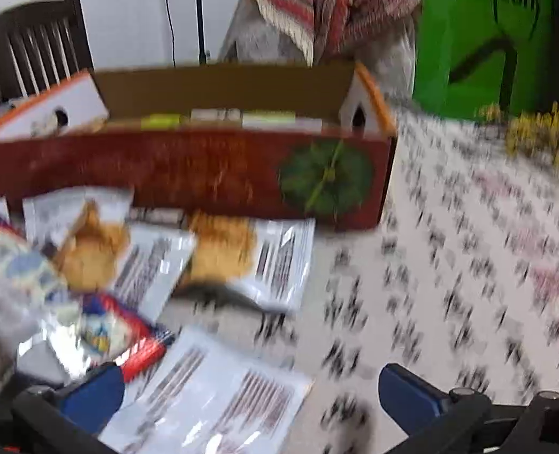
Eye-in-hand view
In terms of distance to the camera, between point (193, 15) and point (330, 151) the larger belongs to point (193, 15).
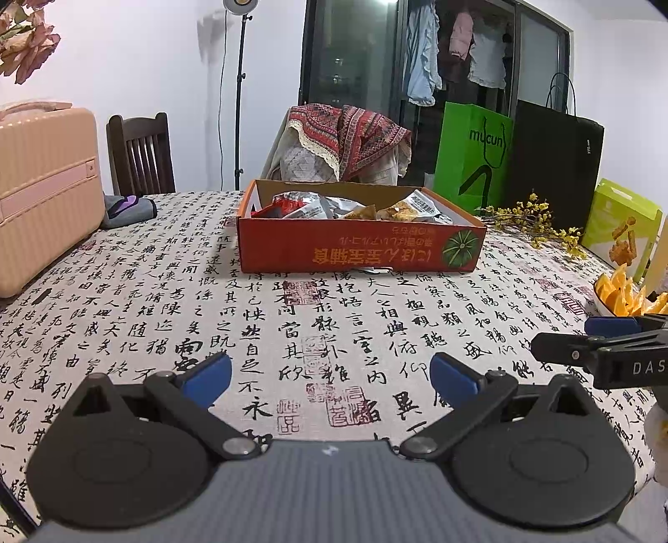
In terms of distance to the camera, between point (325, 310) and point (495, 237) the larger belongs to point (495, 237).
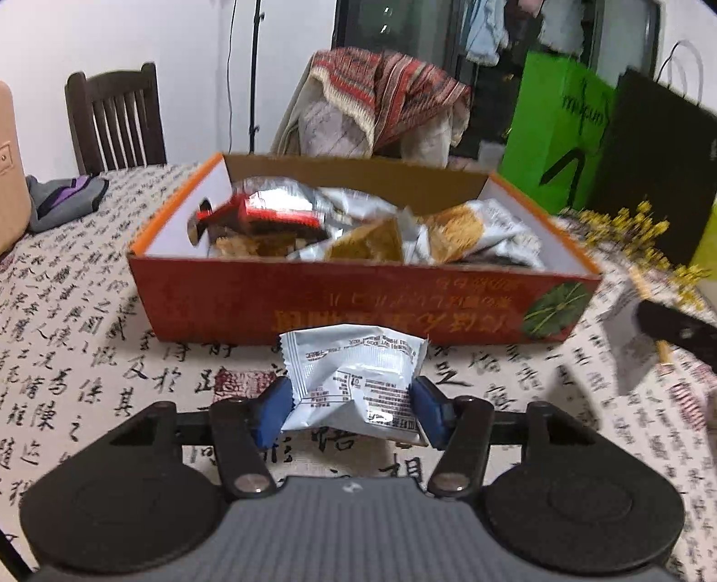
In terms of distance to the camera, between point (583, 225) and point (73, 311) the larger belongs to point (583, 225).
